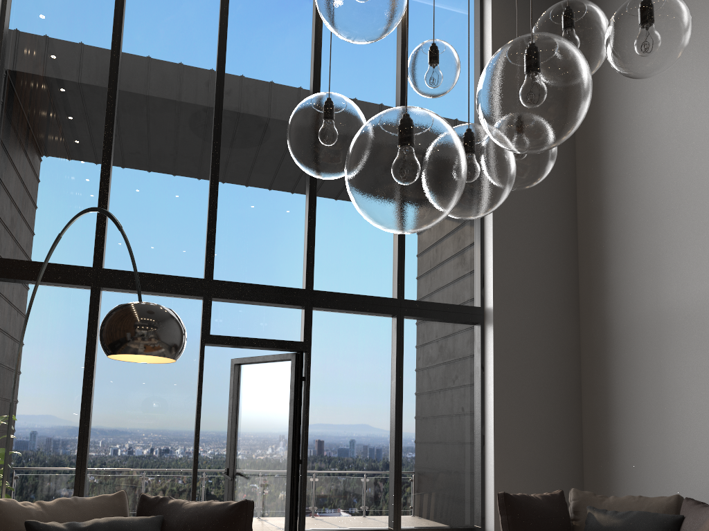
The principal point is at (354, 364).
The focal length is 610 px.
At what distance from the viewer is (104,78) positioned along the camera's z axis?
199 inches

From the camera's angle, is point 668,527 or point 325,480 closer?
point 668,527

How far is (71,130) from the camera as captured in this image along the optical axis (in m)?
4.94

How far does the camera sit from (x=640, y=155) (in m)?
5.27

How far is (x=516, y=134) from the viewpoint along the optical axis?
126 cm

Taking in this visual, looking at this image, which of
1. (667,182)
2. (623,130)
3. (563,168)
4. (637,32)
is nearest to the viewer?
(637,32)

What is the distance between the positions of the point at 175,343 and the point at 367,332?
3.34m

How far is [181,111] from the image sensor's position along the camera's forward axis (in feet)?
17.2

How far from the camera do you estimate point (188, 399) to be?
496 centimetres

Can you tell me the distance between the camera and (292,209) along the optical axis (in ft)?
17.8

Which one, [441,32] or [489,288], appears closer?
[489,288]

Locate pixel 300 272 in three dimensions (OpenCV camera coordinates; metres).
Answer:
(-0.48, -0.81, 5.38)

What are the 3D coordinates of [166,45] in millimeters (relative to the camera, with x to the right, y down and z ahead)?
(-1630, -2768, 5256)

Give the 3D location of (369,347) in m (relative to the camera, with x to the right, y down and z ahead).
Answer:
(0.14, -0.15, 5.50)

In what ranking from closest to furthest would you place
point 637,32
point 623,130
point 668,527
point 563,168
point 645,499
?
point 637,32
point 668,527
point 645,499
point 623,130
point 563,168

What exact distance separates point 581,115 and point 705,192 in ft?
13.4

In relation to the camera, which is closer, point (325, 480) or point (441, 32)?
point (325, 480)

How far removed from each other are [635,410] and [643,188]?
191 centimetres

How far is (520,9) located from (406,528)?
5255 millimetres

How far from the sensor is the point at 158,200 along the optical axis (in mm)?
5080

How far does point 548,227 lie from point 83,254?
167 inches

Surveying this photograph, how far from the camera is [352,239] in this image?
5.57 m

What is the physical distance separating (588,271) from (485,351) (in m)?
1.29
